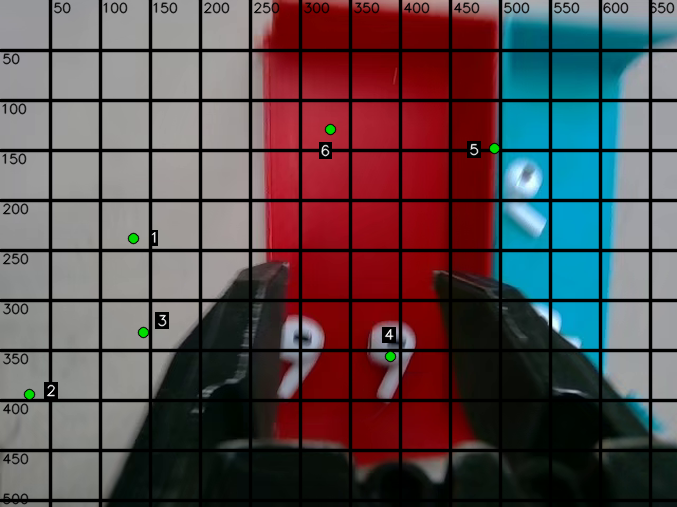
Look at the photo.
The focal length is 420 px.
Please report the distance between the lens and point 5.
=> Approx. 0.155 m
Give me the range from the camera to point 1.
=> Approx. 0.144 m
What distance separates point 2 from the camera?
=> Approx. 0.138 m
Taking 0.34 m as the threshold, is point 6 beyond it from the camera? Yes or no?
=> No
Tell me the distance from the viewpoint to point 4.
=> Approx. 0.162 m
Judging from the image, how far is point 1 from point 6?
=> Approx. 0.082 m
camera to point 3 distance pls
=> Approx. 0.145 m
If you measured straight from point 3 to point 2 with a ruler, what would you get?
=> Approx. 0.041 m
